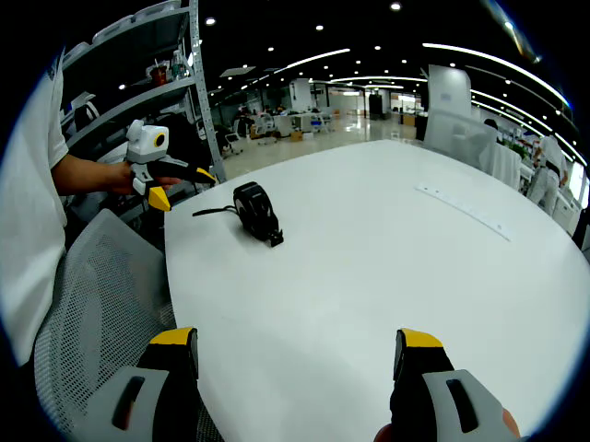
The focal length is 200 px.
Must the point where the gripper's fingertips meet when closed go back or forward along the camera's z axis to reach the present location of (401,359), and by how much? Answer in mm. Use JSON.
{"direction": "back", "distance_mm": 50}

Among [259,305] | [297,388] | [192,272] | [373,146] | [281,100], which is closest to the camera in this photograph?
[297,388]

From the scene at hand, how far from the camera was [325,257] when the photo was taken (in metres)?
0.275

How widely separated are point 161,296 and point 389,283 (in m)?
0.353

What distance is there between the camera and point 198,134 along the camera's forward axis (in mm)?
899

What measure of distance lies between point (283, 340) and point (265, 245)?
160 millimetres

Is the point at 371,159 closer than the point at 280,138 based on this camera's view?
Yes

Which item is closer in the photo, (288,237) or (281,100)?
(288,237)

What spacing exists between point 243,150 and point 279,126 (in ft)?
3.894

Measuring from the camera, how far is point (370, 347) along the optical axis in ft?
0.544

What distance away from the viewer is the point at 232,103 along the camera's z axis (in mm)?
4514

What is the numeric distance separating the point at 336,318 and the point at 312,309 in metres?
0.031

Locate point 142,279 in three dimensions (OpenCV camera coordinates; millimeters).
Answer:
(-256, 78, 240)

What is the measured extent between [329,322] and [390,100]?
6.447 meters

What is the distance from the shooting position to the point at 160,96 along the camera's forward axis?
0.657 m

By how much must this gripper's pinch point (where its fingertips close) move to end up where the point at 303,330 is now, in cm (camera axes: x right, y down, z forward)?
(0.2, 4.4, 6.7)

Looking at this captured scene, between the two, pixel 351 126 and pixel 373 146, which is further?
pixel 351 126

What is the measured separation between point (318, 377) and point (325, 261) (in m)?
0.156

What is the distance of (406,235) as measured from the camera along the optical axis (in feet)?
0.960

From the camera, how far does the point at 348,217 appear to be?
34.3 centimetres

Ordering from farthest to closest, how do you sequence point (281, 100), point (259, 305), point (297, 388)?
point (281, 100)
point (259, 305)
point (297, 388)

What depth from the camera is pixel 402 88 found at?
12.905ft

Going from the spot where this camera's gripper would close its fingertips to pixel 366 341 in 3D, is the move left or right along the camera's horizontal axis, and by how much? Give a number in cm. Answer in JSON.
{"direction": "right", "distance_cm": 6.8}

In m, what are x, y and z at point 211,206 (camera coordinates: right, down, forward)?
(-0.218, -0.065, 0.458)

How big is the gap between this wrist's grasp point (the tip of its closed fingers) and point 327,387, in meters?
0.088

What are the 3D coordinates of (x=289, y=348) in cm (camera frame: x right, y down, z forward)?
(-0.9, 12.0, 17.6)

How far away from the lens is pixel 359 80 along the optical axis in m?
4.411
